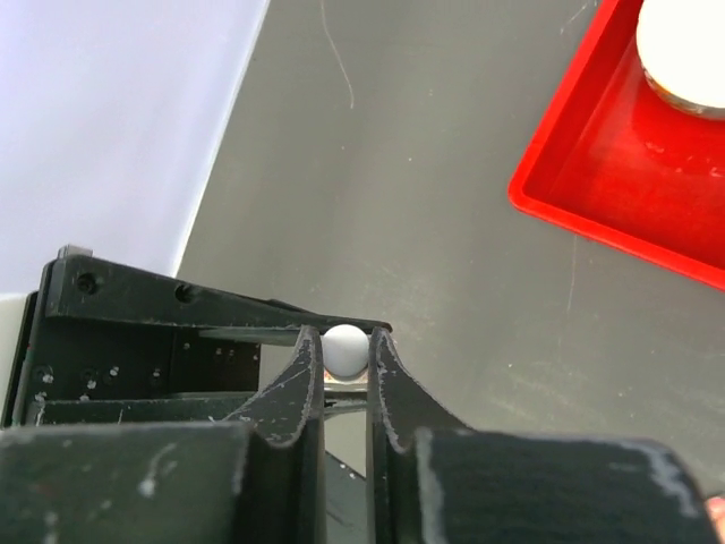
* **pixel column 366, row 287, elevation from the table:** 0.0 in
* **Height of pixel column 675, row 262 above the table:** 3.1 in
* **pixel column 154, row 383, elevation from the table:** 14.4 in
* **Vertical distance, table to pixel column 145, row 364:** 14.5 in
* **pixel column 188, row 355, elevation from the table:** 13.8 in
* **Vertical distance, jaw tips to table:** 13.9 in
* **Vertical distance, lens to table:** 19.0 in
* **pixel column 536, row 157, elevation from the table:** 3.1 in
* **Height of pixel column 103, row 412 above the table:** 15.5 in
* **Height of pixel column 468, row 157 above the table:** 0.0 in
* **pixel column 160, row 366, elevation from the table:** 14.3 in
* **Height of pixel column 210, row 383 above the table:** 13.3 in
